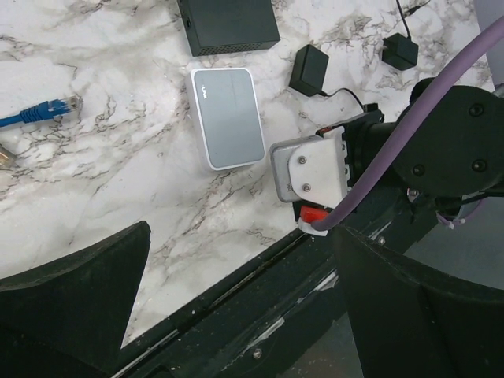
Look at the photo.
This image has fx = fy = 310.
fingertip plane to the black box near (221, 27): 25.0 cm
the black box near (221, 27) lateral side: left
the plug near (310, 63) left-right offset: right 7.4 cm
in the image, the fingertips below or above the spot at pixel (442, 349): above
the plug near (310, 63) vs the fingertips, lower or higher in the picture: higher
